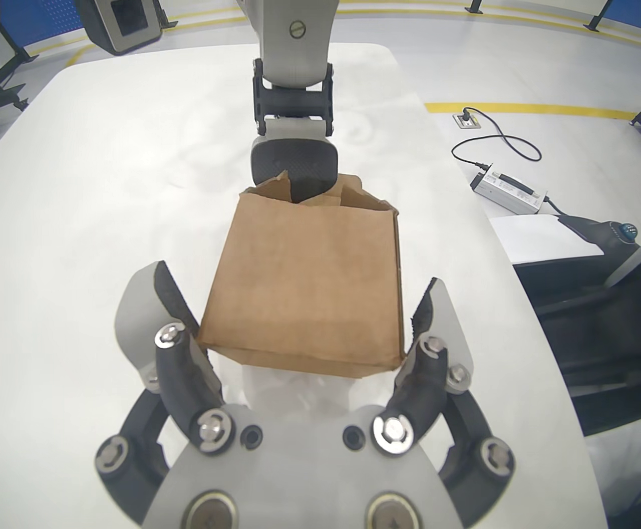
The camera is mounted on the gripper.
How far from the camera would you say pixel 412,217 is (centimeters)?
Maybe 22.6 cm.
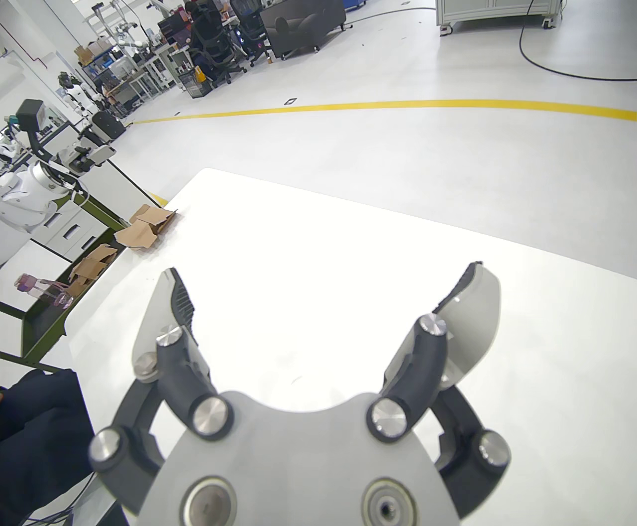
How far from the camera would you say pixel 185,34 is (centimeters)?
Maybe 283.5 cm.
